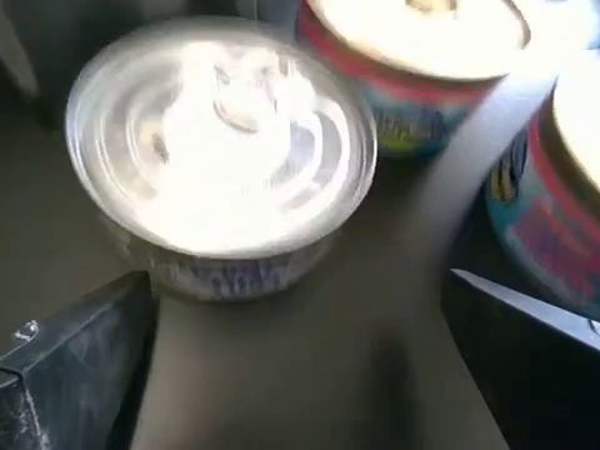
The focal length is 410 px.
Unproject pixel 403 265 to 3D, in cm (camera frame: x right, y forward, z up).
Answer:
(3.8, 15.4, -1.5)

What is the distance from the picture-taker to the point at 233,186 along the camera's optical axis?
109mm

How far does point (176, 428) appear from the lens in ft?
0.368

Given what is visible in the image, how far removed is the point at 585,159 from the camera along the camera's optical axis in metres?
0.121

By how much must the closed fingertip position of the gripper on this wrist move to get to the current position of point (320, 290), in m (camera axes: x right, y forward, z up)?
(0.005, 0.034, -0.004)

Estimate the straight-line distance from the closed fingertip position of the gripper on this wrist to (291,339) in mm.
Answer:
30

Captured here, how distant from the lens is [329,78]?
0.130 metres

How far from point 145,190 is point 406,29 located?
0.100m

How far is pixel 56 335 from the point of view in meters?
0.066

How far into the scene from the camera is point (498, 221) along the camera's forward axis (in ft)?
0.518

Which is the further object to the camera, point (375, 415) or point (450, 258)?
point (450, 258)

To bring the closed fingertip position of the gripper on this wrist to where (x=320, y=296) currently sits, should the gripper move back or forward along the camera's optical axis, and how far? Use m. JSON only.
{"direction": "forward", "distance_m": 0.032}

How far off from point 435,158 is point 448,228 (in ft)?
0.116

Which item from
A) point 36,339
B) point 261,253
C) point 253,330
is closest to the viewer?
point 36,339

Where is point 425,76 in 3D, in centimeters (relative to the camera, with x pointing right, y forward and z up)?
(3.9, 12.9, 4.6)

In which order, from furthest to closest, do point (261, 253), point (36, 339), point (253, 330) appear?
point (253, 330) > point (261, 253) > point (36, 339)

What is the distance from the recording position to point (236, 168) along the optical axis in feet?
0.363

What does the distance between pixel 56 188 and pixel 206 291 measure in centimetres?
7.2

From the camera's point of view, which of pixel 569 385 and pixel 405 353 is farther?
pixel 405 353

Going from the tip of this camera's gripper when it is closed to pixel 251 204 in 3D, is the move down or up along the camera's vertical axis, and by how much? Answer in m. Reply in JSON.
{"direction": "up", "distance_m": 0.024}

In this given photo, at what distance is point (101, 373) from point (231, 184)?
55mm

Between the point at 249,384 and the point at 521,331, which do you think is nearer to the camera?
the point at 521,331

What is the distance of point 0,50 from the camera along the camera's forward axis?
0.132 metres

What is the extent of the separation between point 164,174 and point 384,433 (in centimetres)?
9.8

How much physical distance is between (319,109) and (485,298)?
71 millimetres

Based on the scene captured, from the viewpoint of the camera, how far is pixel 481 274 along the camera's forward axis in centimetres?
15.5

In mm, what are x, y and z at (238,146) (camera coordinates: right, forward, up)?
(-18, 113, 22)
